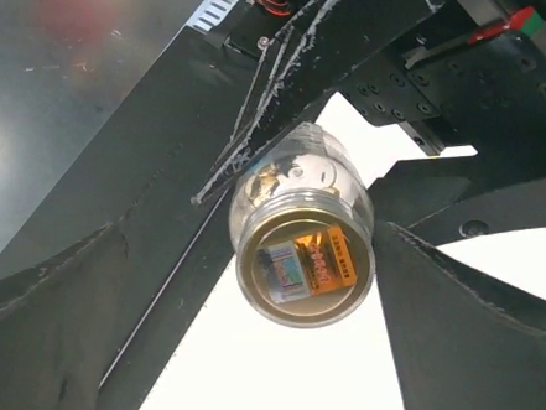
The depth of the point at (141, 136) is 43.8 cm.
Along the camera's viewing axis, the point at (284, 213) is 13.1 cm out.
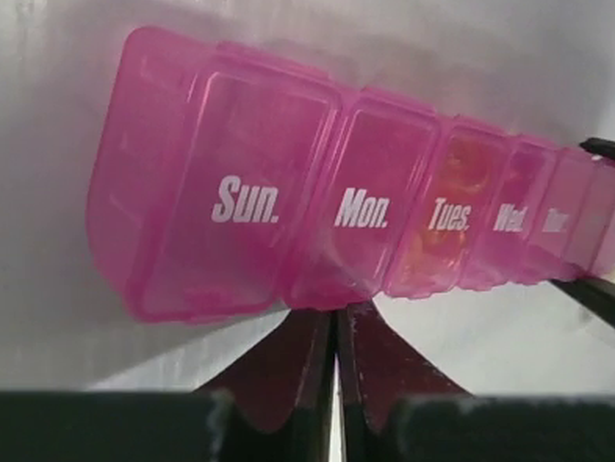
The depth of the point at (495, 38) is 13.3 cm.
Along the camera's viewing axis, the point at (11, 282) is 9.1 cm out.
